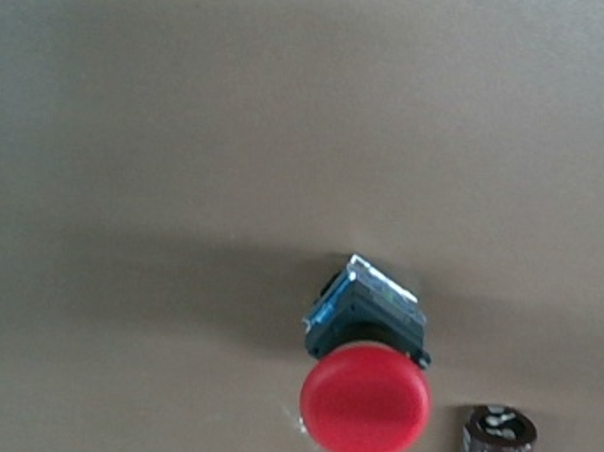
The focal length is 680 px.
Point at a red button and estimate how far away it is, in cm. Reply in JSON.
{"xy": [365, 398], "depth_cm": 19.5}
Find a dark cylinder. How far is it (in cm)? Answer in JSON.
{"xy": [497, 442], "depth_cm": 26.4}
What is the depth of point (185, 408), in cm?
28.0
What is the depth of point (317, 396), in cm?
19.5
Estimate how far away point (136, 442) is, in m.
0.28
